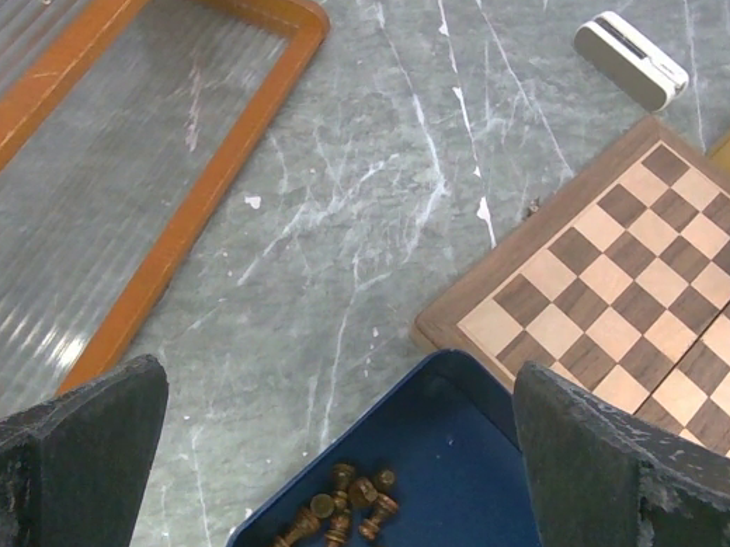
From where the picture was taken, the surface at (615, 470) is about 9 centimetres away.
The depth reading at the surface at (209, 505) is 36 centimetres.
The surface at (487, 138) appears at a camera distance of 51 centimetres.
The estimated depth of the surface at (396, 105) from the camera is 52 centimetres.
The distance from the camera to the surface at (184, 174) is 46 centimetres.
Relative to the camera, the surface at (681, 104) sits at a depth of 56 centimetres.
